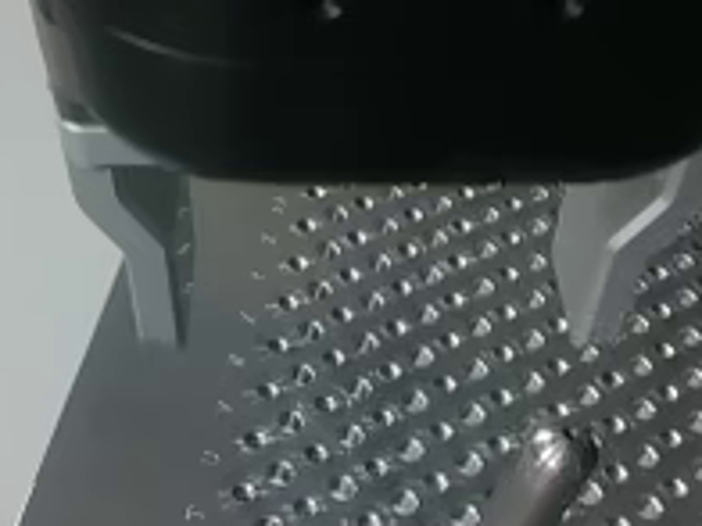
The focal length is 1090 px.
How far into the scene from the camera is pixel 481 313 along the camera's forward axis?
0.407 metres

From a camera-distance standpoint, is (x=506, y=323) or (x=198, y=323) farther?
(x=506, y=323)

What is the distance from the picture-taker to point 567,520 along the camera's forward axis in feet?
1.160

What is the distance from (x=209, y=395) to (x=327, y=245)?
8.5cm

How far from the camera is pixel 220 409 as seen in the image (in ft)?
1.169

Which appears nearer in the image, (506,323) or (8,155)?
(506,323)

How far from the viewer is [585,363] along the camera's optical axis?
1.314ft

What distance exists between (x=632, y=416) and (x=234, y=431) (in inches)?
5.54

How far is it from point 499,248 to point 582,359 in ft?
0.185

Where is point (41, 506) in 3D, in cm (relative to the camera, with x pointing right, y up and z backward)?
(-9.2, -7.3, -32.1)

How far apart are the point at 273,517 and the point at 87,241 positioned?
161mm

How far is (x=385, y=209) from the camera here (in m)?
0.433

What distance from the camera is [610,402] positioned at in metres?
0.390

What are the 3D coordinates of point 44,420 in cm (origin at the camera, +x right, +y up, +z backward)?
(-10.7, -5.5, -37.8)

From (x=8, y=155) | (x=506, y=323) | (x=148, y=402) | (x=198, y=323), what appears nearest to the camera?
(x=148, y=402)

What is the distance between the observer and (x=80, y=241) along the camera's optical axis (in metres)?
0.438

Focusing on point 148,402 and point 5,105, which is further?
point 5,105

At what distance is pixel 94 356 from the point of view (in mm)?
360

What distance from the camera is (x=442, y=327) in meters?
0.398

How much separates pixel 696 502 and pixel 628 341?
67 mm

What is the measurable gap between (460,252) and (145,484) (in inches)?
6.24

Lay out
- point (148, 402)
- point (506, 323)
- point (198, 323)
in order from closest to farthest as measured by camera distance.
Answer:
point (148, 402)
point (198, 323)
point (506, 323)

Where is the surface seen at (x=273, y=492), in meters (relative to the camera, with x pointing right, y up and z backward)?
(-0.024, -0.072, -0.340)
